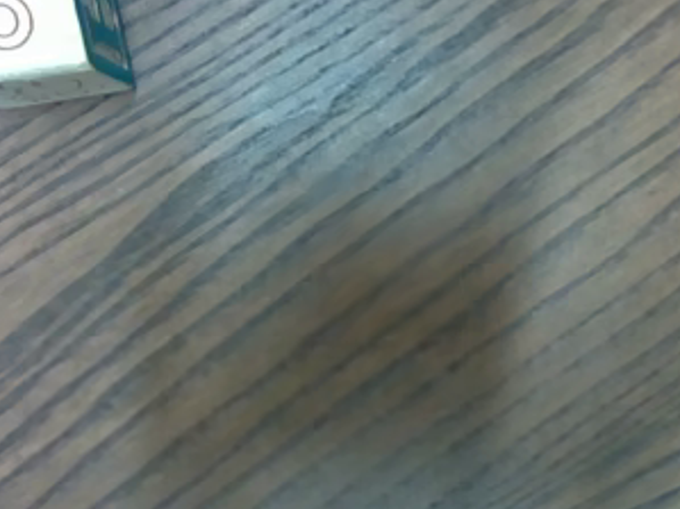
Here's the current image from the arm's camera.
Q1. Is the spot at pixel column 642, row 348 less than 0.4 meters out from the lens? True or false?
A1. true

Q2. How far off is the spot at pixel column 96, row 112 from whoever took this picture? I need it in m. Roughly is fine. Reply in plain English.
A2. In camera coordinates, the spot at pixel column 96, row 112 has a depth of 0.19 meters.

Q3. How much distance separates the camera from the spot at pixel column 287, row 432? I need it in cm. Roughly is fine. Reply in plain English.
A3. Looking through the camera, the spot at pixel column 287, row 432 is about 19 centimeters away.

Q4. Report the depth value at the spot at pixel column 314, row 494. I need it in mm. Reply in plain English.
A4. Along the camera's viewing axis, the spot at pixel column 314, row 494 is 192 millimeters out.

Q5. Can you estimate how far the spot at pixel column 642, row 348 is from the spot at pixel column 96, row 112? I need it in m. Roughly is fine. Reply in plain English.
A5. The distance from the spot at pixel column 96, row 112 to the spot at pixel column 642, row 348 is 0.15 meters.

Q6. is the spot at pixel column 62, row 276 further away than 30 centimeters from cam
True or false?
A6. false

